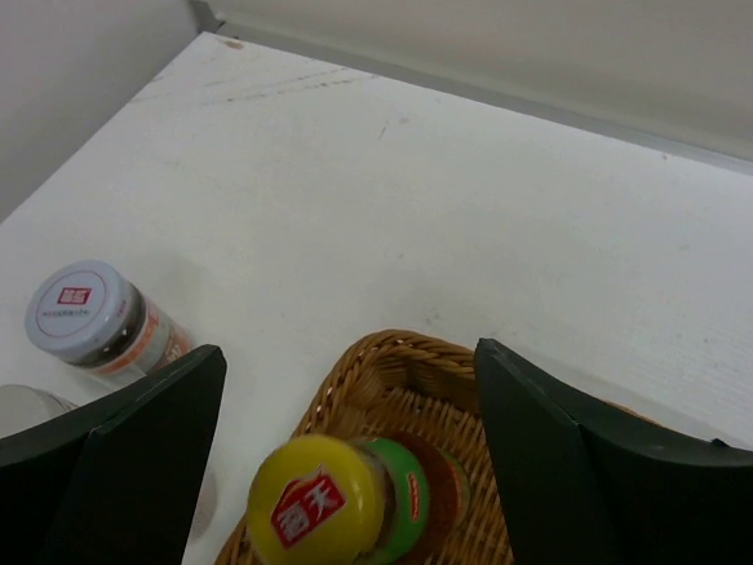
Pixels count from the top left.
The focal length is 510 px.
Prompt: Does the wicker tray seen at column 401, row 362 appear on the right-hand side relative to the gripper? Write 1 for yes and 0 for no.
Response: 1

Prompt: Along the gripper's forward direction, how far do the fingertips have left to the wicker tray seen at column 401, row 362?
Response: 73 millimetres

